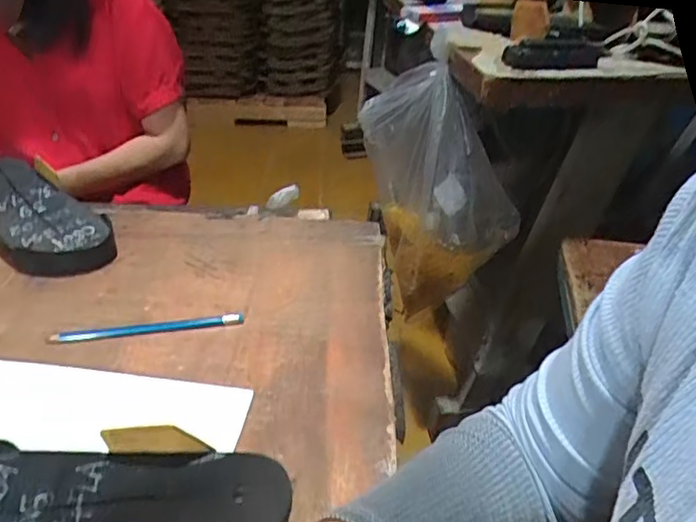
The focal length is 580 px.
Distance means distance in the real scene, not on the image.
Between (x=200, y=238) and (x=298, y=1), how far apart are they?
6.350 feet

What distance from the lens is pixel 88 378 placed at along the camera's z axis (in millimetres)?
498

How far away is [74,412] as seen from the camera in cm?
50.8

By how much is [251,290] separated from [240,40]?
2407mm

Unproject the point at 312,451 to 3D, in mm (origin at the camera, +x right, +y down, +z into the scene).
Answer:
(-27, 145, 444)

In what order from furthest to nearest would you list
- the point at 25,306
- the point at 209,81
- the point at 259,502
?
the point at 209,81, the point at 25,306, the point at 259,502

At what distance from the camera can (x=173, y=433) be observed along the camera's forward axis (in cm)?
37.6

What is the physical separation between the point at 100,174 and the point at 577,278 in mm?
764

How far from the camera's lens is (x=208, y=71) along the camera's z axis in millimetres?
2596

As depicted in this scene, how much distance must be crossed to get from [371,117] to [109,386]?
2.105 ft

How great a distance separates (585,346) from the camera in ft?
1.048

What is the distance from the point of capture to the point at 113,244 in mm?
650

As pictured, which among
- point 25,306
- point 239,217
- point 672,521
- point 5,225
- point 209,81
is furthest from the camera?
point 209,81

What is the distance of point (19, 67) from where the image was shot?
824mm

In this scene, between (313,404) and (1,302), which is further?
(1,302)

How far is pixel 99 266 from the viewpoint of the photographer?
638 mm

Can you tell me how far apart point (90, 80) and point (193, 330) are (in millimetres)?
499

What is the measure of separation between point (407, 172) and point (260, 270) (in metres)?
0.427

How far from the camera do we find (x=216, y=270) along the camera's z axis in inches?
25.34

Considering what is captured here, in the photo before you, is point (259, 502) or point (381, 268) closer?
point (259, 502)

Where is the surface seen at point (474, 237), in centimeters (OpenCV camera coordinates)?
(21.0, -4.0, 96.9)

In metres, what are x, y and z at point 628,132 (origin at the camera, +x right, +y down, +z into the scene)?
(0.410, -0.188, 0.853)

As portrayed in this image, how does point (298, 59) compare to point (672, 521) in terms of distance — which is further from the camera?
point (298, 59)
